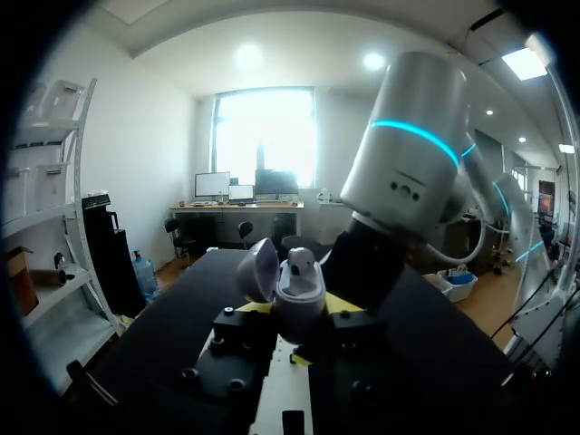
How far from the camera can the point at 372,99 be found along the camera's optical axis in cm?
240.9

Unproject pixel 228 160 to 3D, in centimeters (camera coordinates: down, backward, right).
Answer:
(-93.9, -270.0, -107.4)

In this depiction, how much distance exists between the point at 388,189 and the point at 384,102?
0.269 feet

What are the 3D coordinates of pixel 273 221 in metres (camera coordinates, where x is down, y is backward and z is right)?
(-0.003, -2.449, -0.326)

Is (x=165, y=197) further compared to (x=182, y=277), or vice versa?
(x=165, y=197)

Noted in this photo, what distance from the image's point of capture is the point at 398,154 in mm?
122

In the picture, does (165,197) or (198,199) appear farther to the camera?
(198,199)

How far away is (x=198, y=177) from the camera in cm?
244.0

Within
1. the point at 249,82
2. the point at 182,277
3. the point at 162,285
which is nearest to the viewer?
the point at 182,277

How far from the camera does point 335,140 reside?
2585 mm

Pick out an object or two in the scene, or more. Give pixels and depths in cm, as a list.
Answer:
- case [299,291]: 9.1 cm

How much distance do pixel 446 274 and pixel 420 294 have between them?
1.26 metres

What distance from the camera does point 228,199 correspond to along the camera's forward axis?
2382 millimetres

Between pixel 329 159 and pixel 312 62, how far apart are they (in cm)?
142.5

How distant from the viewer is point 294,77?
2.14 meters

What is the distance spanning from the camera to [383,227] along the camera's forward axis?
5.48 inches

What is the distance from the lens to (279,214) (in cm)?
239.2

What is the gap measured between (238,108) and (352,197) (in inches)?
122.32
